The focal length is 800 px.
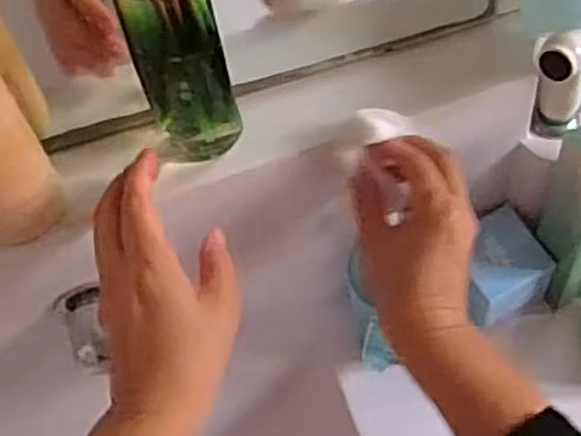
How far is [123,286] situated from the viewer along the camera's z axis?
16.49 inches

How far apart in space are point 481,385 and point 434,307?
0.162 feet

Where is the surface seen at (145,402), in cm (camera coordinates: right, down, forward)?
(-6.6, 8.6, 40.5)

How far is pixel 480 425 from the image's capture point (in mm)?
421

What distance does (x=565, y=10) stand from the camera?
0.474 m

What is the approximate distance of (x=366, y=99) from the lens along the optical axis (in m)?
0.549

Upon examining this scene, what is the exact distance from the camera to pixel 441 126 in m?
0.575

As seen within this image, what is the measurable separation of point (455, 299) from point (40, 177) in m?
0.237

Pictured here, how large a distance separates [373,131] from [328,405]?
24.7cm

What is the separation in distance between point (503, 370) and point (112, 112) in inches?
11.50

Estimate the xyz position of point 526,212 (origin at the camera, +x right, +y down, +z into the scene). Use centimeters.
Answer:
(18.7, -0.5, 60.8)

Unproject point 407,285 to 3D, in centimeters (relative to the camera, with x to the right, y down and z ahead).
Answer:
(6.8, 3.8, 45.1)

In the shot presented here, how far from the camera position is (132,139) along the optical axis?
50.8 centimetres

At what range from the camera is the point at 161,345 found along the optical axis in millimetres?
409

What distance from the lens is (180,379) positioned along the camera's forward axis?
40.7 centimetres

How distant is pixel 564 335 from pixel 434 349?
246 mm

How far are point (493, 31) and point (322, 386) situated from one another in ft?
0.986

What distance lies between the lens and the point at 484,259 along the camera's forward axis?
60.5 cm
